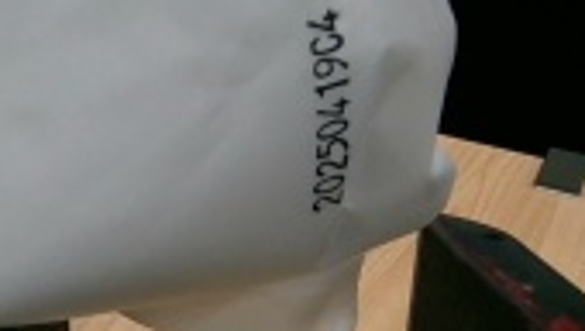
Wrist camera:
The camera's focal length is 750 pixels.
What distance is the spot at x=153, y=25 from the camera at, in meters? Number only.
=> 0.078
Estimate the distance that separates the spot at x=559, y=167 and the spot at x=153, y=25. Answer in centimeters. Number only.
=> 35.3
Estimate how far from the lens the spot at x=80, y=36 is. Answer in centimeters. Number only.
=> 7.7
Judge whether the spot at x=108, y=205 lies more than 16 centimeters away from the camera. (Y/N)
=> N
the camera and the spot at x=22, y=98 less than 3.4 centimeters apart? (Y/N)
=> N
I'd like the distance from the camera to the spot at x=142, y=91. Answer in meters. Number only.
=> 0.077
